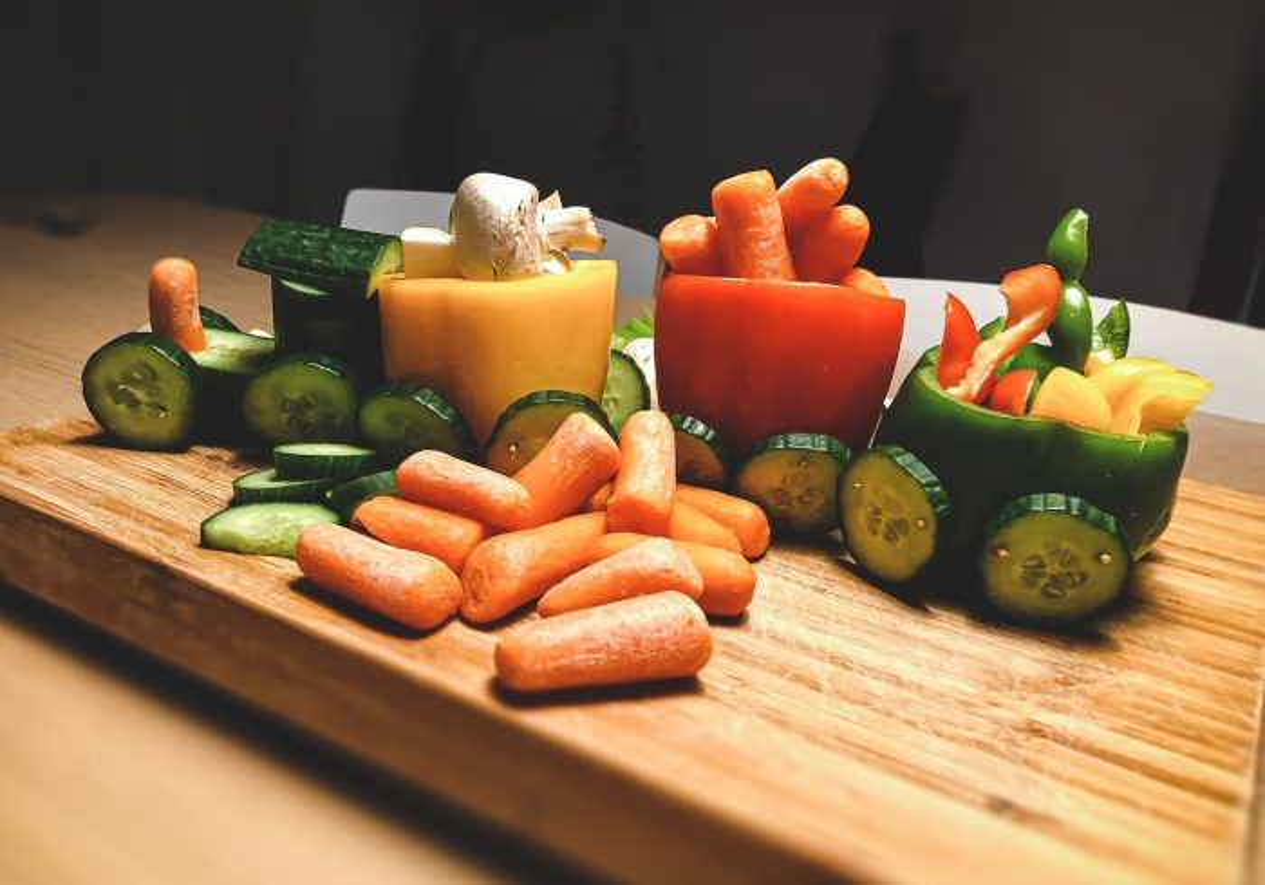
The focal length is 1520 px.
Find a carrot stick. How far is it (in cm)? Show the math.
Location: (608, 645)
Edge pixels: (497, 661), (707, 629)
Size in the image = √((707 − 497)² + (661 − 629)²) = 212 px
Actual size ≈ 5.3 cm
Depth = focal length × actual size ÷ size in the image = 1520 × 5.3 ÷ 212 = 38.0 cm
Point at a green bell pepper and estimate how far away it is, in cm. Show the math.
Location: (1030, 465)
Edge pixels: (879, 428), (1175, 493)
Size in the image = √((1175 − 879)² + (493 − 428)²) = 303 px
Actual size ≈ 8.8 cm
Depth = focal length × actual size ÷ size in the image = 1520 × 8.8 ÷ 303 = 44.1 cm
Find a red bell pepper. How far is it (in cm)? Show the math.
Location: (776, 356)
Edge pixels: (655, 344), (893, 367)
Size in the image = √((893 − 655)² + (367 − 344)²) = 239 px
Actual size ≈ 7.7 cm
Depth = focal length × actual size ÷ size in the image = 1520 × 7.7 ÷ 239 = 49.0 cm
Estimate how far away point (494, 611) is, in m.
0.403
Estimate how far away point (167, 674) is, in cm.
41.9
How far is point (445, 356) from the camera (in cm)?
47.7
